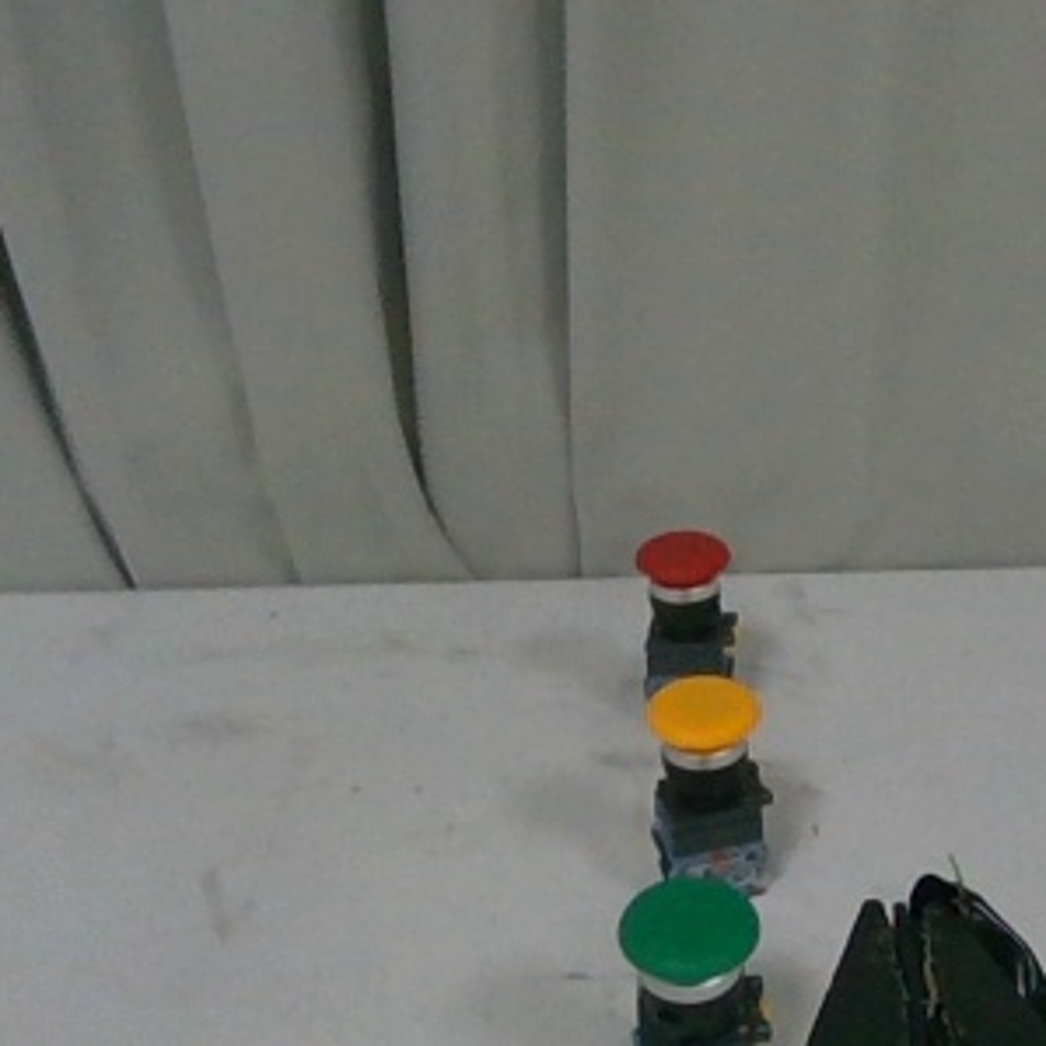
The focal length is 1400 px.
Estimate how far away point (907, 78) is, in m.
0.546
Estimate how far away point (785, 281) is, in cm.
58.9
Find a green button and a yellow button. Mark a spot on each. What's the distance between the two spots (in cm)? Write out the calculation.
Green button: pixel (690, 928), depth: about 39.0 cm
Yellow button: pixel (708, 711), depth: about 45.6 cm
Gap in the image plane: about 5.6 cm
Depth gap = 45.6 - 39.0 = 6.6 cm
Straight-line distance = sqrt(gap in the image plane^2 + depth gap^2) = sqrt(5.6^2 + 6.6^2) = 8.7 cm
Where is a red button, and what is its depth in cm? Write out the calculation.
Pixel: (683, 561)
Opposite edges: (639, 567), (729, 552)
Apparent span = sqrt((729 - 639)^2 + (567 - 552)^2) = 91 px
Physical span: about 3.6 cm
Distance = focal length * physical span / apparent span = 1400 * 3.6 / 91 = 55.4 cm
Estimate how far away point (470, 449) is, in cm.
64.2
